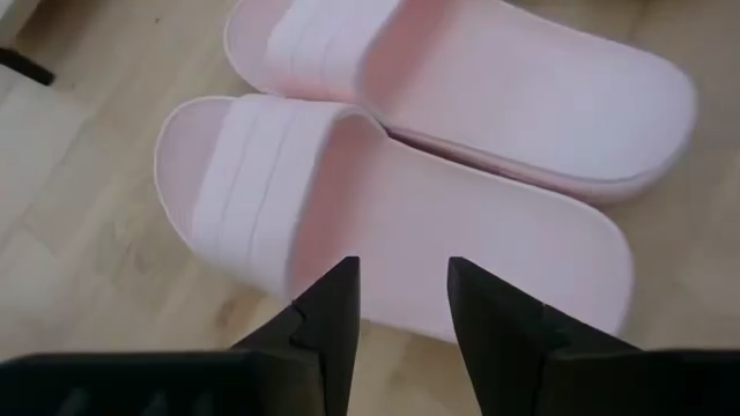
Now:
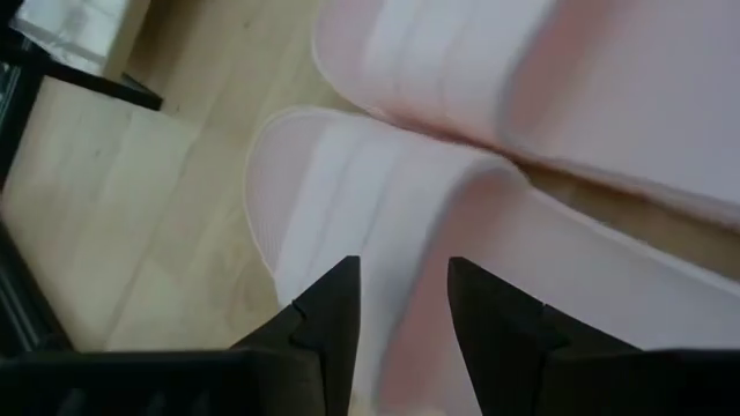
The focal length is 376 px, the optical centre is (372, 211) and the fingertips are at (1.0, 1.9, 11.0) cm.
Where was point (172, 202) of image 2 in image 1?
[57, 177]
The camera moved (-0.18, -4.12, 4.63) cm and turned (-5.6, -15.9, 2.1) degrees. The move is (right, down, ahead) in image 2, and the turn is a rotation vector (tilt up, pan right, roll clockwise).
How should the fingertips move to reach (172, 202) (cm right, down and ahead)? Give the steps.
Match in image 1: (57, 177)
Lens distortion: small
With the camera's turn undone = (57, 177) rotated by (5.6, 15.9, -2.1) degrees = (200, 156)
Disparity in y = 156 - 202 = -46 px
Pixels from centre = 156 - 211 = -55 px
Depth = (focal length * move down - pixels from centre * move ahead) / disparity = (376 * (-4.12) - (-55) * 4.63) / (-46) = (-1549.12 - (-254.65)) / (-46) = -1294.47 / (-46) = 28.1 cm
Right of the camera = (x - centre x) * depth / focal length = (172 - 372) * 28.1 / 376 = -14.9 cm
Down from the camera = (y - centre y) * depth / focal length = (202 - 211) * 28.1 / 376 = -0.7 cm
From the fingertips = (right, down, depth) - fingertips = (-14.9, -0.7, 28.1) - (1.0, 1.9, 11.0) = (-15.9, -2.6, 17.1) cm
Is that point where the fingertips would close? no
